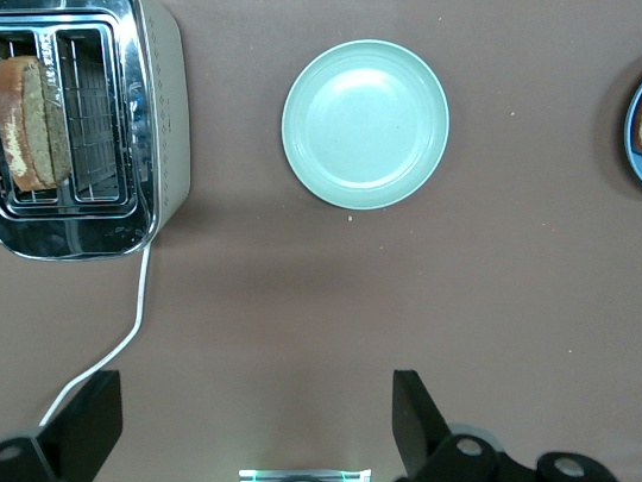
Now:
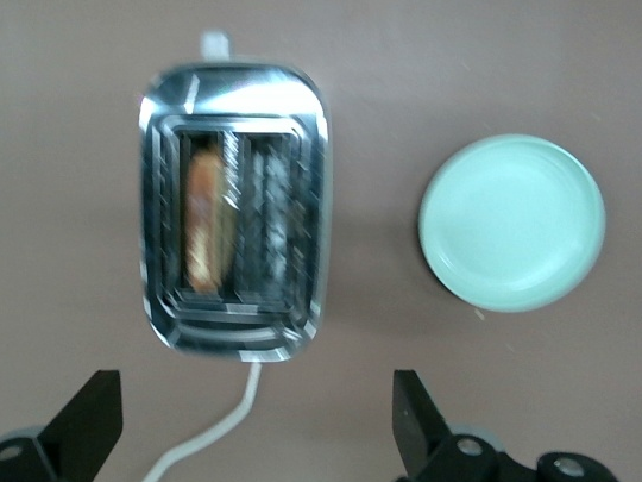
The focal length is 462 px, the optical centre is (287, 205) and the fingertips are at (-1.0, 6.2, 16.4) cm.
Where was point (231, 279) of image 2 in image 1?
[67, 179]
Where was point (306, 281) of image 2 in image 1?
[135, 173]
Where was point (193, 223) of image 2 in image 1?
[3, 118]
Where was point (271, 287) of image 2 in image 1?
[106, 184]
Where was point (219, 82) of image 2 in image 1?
out of view
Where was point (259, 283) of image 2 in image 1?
[97, 182]
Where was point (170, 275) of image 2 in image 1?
[6, 181]
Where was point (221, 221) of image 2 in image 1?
[45, 121]
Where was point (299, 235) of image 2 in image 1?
[124, 129]
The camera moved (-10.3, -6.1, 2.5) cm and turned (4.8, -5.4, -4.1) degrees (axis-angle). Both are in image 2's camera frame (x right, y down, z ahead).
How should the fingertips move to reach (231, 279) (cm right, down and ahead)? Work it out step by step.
In image 1: (67, 179)
Lens distortion: small
With the camera's turn undone = (67, 179) rotated by (-4.8, 5.4, 4.1) degrees = (120, 204)
Parallax in x = 120 - 231 = -111 px
Pixels from centre = 120 - 287 = -167 px
Depth = (focal length * move right - pixels from centre * move ahead) / parallax = (462 * (-10.3) - (-167) * 2.5) / (-111) = (-4758.6 - (-417.5)) / (-111) = -4341.1 / (-111) = 39.1 cm
Right of the camera = (x - centre x) * depth / focal length = (231 - 287) * 39.1 / 462 = -4.7 cm
Down from the camera = (y - centre y) * depth / focal length = (279 - 205) * 39.1 / 462 = 6.3 cm
Offset = (right, down, depth) - fingertips = (-4.7, 6.3, 39.1) - (-1.0, 6.2, 16.4) = (-3.7, 0.1, 22.7) cm
Would the fingertips close on that exact spot? no
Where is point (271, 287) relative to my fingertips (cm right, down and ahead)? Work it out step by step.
In image 1: (106, 184)
Lens distortion: small
With the camera's turn undone = (106, 184) rotated by (-4.8, 5.4, 4.1) degrees = (155, 212)
Parallax in x = 155 - 271 = -116 px
Pixels from centre = 155 - 287 = -132 px
Depth = (focal length * move right - pixels from centre * move ahead) / parallax = (462 * (-10.3) - (-132) * 2.5) / (-116) = (-4758.6 - (-330)) / (-116) = -4428.6 / (-116) = 38.2 cm
Right of the camera = (x - centre x) * depth / focal length = (271 - 287) * 38.2 / 462 = -1.3 cm
Down from the camera = (y - centre y) * depth / focal length = (287 - 205) * 38.2 / 462 = 6.8 cm
Offset = (right, down, depth) - fingertips = (-1.3, 6.8, 38.2) - (-1.0, 6.2, 16.4) = (-0.3, 0.6, 21.8) cm
Would the fingertips close on that exact spot? no
